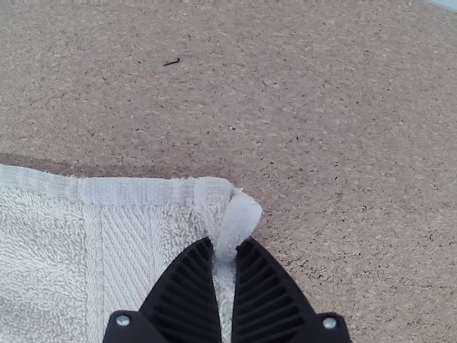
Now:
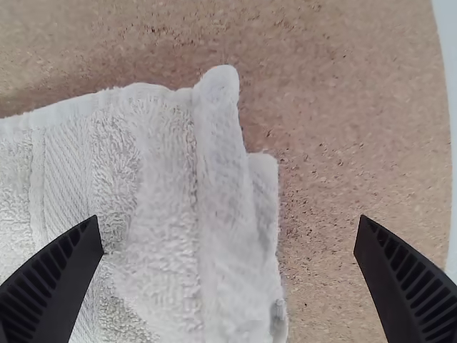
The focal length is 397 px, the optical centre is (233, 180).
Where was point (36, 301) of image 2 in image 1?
on the gripper
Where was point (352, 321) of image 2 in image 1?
out of view
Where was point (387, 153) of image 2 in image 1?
out of view
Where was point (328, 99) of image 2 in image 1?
out of view
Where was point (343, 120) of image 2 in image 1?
out of view
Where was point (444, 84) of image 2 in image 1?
out of view
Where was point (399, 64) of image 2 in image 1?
out of view
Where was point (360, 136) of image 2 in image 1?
out of view
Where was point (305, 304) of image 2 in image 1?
out of view
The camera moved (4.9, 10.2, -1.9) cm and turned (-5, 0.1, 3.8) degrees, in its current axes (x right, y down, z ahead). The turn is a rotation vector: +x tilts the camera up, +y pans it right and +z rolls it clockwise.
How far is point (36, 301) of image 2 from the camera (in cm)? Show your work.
Same point in image 1: it moves with the camera, so can't triangulate
Estimated depth ≈ 9.2 cm
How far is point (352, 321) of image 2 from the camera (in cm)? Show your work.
Same point in image 1: out of view, so can't triangulate
Estimated depth ≈ 15.1 cm
